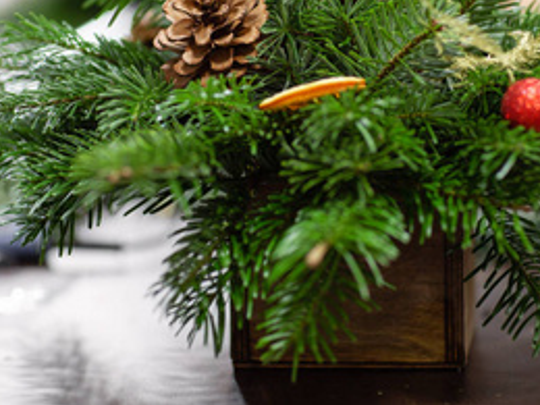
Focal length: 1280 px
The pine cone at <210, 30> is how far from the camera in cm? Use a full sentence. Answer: Judging by eye, the pine cone at <210, 30> is 64.0 cm from the camera.
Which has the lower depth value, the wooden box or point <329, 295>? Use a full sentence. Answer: In the comparison between the wooden box and point <329, 295>, the closer to the camera is point <329, 295>.
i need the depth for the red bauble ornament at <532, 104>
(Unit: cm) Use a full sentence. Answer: In camera coordinates, the red bauble ornament at <532, 104> has a depth of 58.4 cm.
